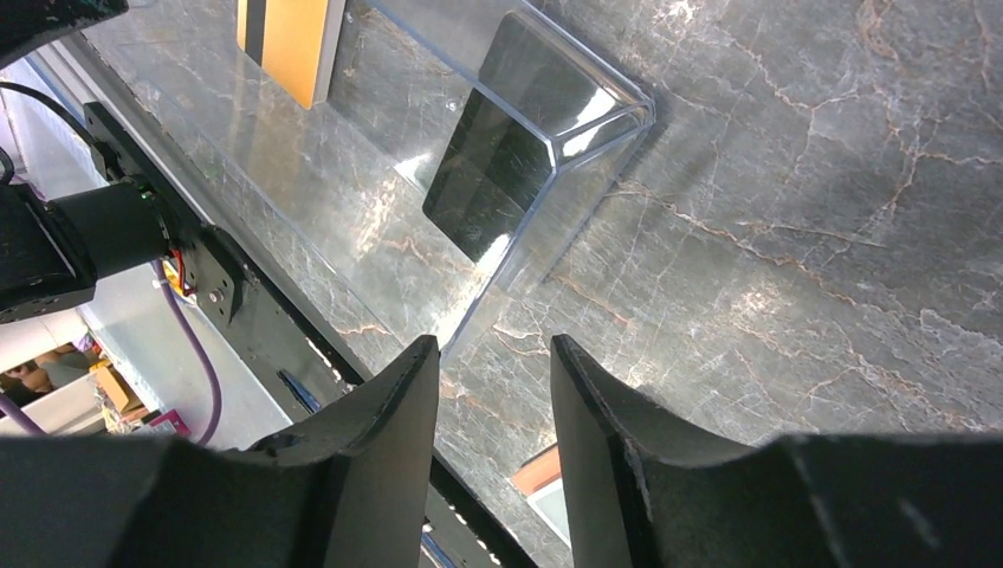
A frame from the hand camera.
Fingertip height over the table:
59 millimeters
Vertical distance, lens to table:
157 millimeters
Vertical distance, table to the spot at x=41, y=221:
81 millimeters
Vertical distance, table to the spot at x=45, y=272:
96 millimeters
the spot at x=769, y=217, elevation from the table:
0 millimeters
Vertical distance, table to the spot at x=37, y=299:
106 millimeters
